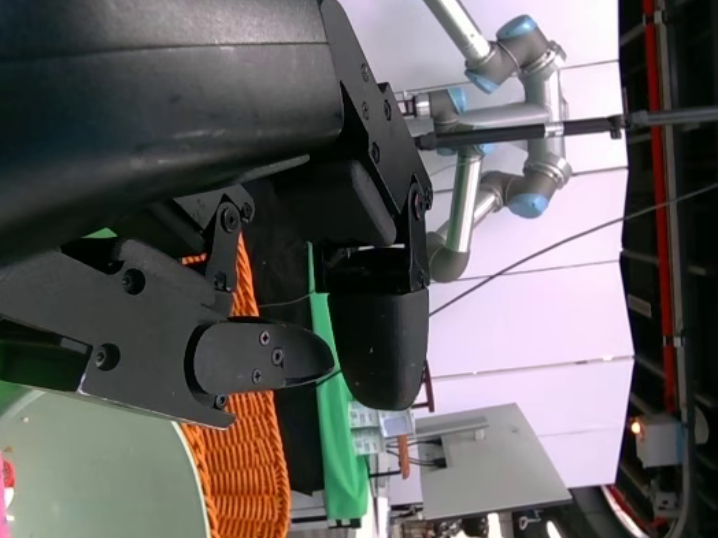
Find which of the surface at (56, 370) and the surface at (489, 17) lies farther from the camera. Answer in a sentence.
Comparing the surface at (56, 370) with the surface at (489, 17), the object at greater depth is the surface at (489, 17).
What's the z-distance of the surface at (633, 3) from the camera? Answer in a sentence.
From the viewpoint of this photo, the surface at (633, 3) is 16.2 ft away.
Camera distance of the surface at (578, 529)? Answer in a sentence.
Looking through the camera, the surface at (578, 529) is about 17.9 ft away.
